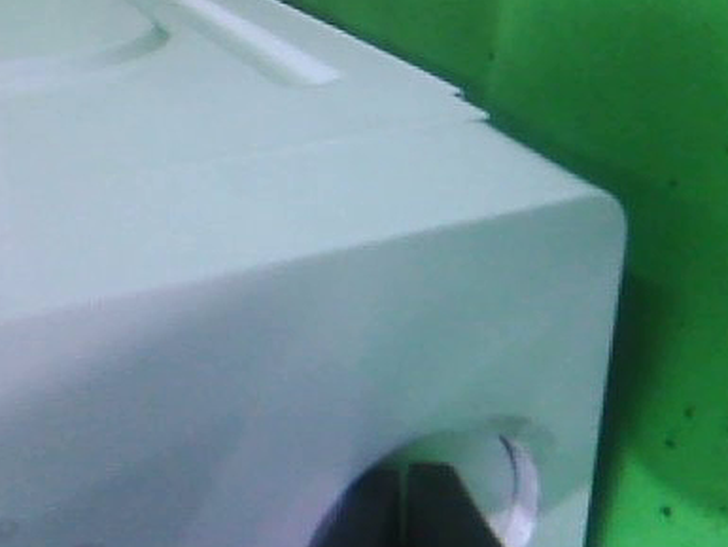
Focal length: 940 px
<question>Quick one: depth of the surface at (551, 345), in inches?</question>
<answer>5</answer>
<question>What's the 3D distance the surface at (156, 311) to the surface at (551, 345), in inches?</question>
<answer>2</answer>
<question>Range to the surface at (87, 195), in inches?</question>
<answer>4</answer>
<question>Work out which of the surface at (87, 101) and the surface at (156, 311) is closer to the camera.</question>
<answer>surface at (156, 311)</answer>
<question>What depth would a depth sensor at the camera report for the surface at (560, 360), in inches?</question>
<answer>5</answer>
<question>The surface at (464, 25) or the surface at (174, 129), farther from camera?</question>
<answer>surface at (464, 25)</answer>
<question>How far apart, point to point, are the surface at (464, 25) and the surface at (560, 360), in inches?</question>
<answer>3</answer>
